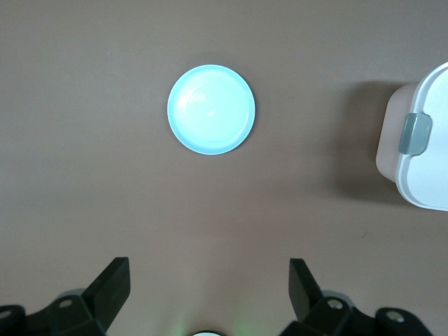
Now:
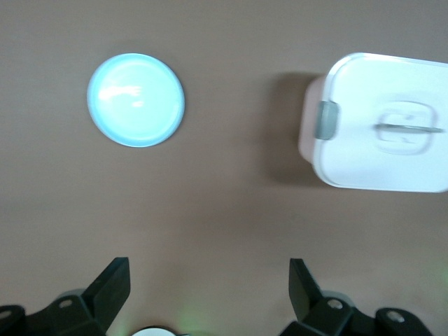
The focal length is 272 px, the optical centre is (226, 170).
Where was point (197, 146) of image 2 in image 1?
[265, 156]
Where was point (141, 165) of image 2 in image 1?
[209, 172]
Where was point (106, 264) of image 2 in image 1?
[170, 264]
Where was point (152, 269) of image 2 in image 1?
[213, 275]
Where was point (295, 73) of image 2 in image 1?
[376, 82]
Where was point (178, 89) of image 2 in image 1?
[249, 99]
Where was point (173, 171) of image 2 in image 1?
[240, 180]
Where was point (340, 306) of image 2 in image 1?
on the gripper
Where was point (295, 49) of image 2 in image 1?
[376, 56]
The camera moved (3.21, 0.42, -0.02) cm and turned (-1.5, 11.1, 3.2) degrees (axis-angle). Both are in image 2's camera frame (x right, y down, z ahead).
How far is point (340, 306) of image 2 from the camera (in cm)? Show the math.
Match in image 1: it moves with the camera, so can't triangulate
Depth by eye ≈ 10.1 cm
